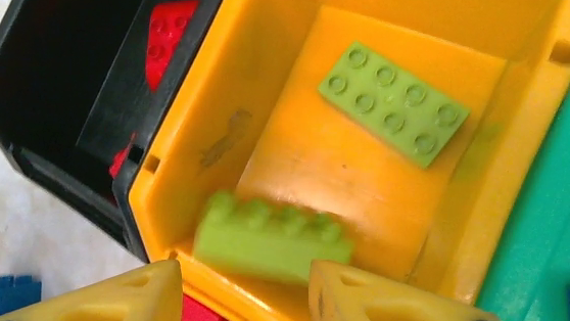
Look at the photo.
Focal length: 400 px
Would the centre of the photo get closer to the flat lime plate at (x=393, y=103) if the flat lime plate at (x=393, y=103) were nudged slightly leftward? Yes.
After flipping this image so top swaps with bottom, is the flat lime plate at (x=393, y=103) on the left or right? Right.
